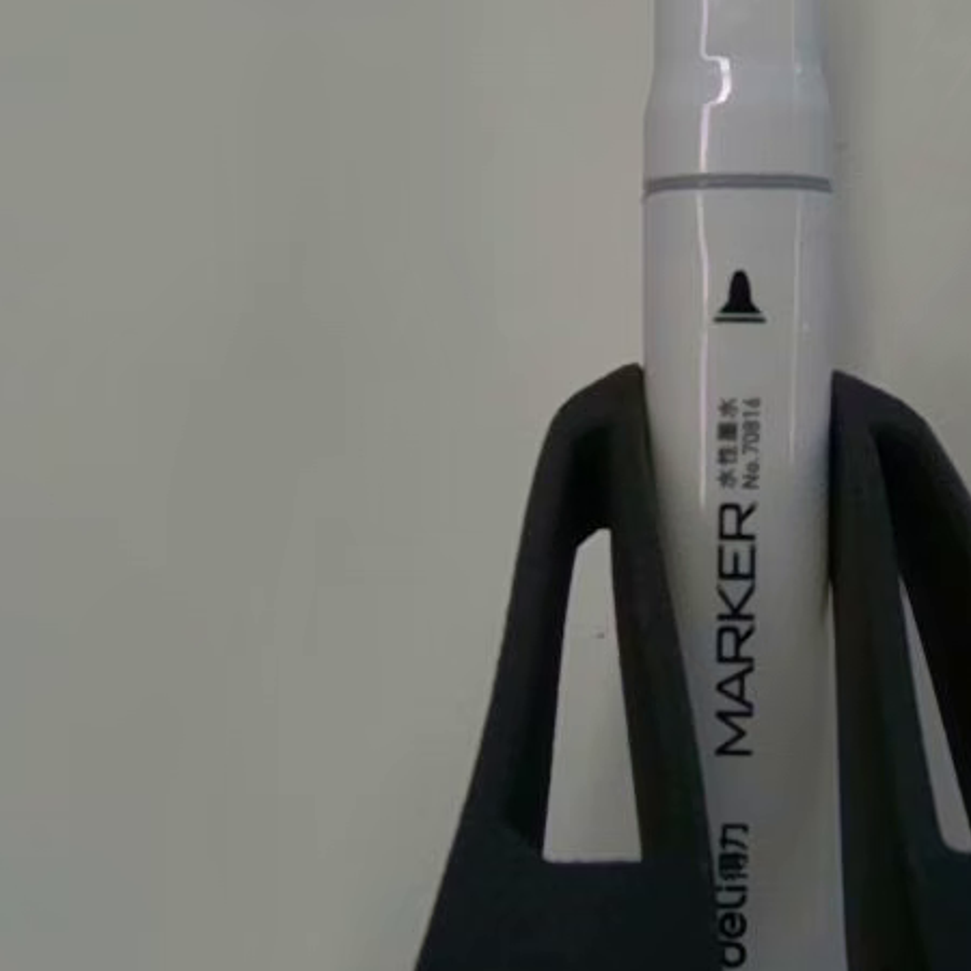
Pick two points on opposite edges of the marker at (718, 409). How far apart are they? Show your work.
Actual size ≈ 1.6 cm
Opposite edges: (648, 410), (830, 408)
Size in pixels = √((830 - 648)² + (410 - 408)²) = 182 px
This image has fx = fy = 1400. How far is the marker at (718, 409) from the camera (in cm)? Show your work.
Depth = focal length · actual size / size in pixels = 1400 · 1.6 / 182 = 12.3 cm
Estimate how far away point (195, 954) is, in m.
0.172
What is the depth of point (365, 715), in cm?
16.7
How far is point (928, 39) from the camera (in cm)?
15.4
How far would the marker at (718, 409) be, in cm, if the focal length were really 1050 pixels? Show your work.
Depth = focal length · actual size / size in pixels = 1050 · 1.6 / 182 = 9.2 cm
